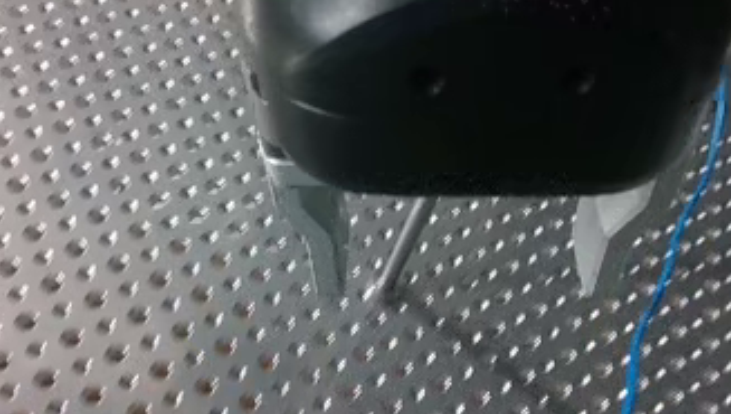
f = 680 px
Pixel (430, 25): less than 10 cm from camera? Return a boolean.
True

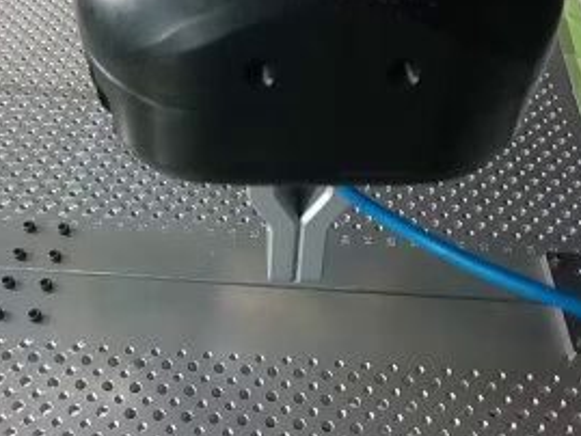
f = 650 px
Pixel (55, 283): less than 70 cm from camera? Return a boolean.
True

